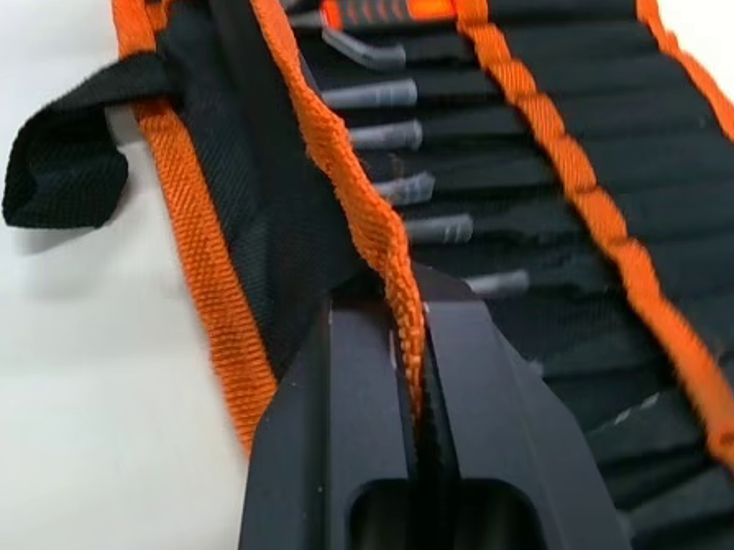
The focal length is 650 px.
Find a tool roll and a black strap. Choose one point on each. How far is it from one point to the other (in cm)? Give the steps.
Tool roll: pixel (431, 73), depth ≈ 16.6 cm
Black strap: pixel (66, 173), depth ≈ 12.4 cm
Difference across the image ≈ 8.3 cm
Depth difference = 16.6 - 12.4 = 4.2 cm
Total distance = √(difference across the image² + depth difference²) = √(8.3² + 4.2²) = 9.3 cm
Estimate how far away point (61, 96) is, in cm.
13.6
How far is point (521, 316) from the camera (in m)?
0.134
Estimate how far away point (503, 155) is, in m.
0.157
